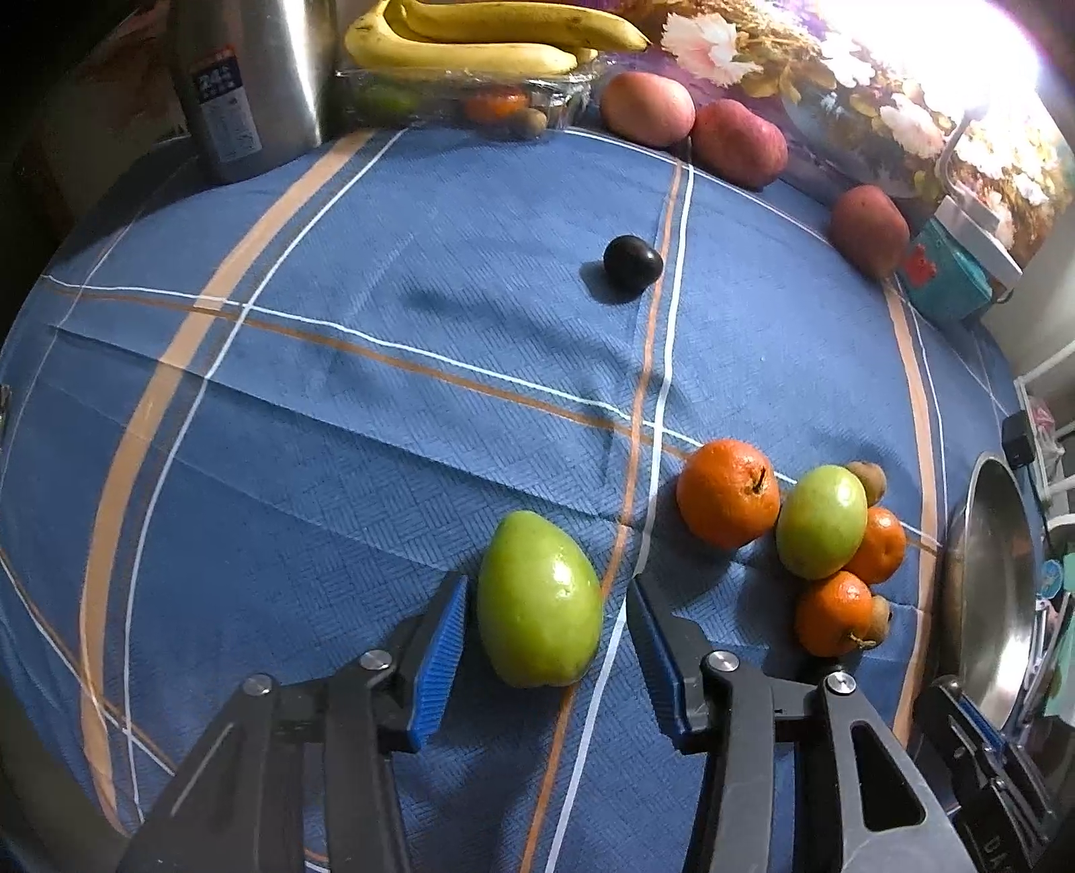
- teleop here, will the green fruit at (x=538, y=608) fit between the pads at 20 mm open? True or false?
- false
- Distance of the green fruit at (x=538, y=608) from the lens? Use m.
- That's 0.103 m.
